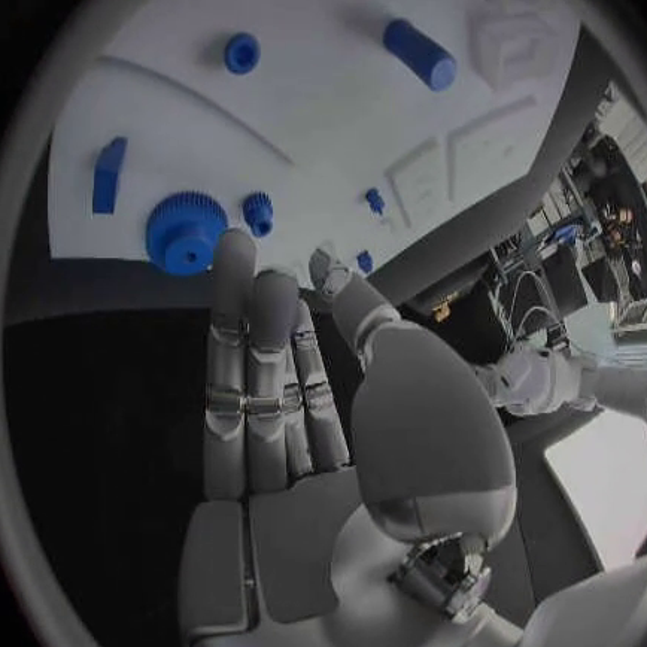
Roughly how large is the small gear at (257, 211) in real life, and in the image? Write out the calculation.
Real span ≈ 2.7 cm
Edges: (257, 193), (257, 236)
Span in the image = 236 − 193 = 43 px
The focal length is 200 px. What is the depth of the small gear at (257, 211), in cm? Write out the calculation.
Distance from the camera = focal length × real span ÷ span in the image = 200 × 2.7 ÷ 43 = 12.6 cm
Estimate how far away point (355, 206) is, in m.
0.182
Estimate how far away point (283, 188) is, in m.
0.129
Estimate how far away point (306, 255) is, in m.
0.219
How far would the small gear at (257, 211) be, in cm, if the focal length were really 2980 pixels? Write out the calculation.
Distance from the camera = focal length × real span ÷ span in the image = 2980 × 2.7 ÷ 43 = 187.1 cm
